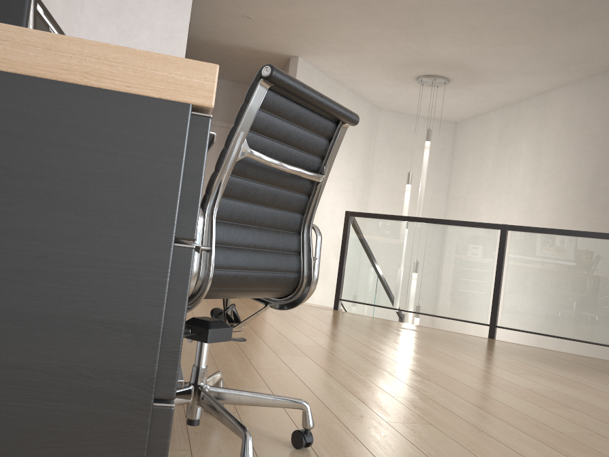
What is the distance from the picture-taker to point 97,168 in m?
0.54

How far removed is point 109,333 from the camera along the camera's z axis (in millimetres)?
547

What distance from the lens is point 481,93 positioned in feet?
23.9

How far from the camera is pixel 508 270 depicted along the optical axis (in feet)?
17.1

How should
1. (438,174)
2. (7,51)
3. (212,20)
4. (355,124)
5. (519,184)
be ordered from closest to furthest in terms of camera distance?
(7,51) → (355,124) → (212,20) → (519,184) → (438,174)

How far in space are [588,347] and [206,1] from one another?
4.83 meters

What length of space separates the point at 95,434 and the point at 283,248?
3.89 feet

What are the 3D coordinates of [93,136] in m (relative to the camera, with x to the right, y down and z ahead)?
(-0.19, -0.08, 0.54)

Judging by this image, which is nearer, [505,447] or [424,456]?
[424,456]

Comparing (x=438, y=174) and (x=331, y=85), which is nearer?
(x=331, y=85)

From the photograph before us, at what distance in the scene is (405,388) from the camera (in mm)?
2776

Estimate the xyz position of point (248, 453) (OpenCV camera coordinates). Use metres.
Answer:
(-0.13, 0.52, 1.38)

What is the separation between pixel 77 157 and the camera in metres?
0.54

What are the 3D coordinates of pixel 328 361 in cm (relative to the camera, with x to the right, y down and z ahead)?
(13, 71, 319)

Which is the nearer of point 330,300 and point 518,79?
point 518,79

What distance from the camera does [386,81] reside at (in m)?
7.30

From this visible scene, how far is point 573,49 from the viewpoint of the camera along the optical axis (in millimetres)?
5577

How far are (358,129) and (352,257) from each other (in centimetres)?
273

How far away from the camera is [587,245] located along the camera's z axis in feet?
16.2

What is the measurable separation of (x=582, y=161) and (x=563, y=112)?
0.69 metres

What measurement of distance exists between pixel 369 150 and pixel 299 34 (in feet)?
9.16

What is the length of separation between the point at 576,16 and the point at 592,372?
2.81 metres

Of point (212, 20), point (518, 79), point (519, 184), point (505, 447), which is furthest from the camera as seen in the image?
point (519, 184)
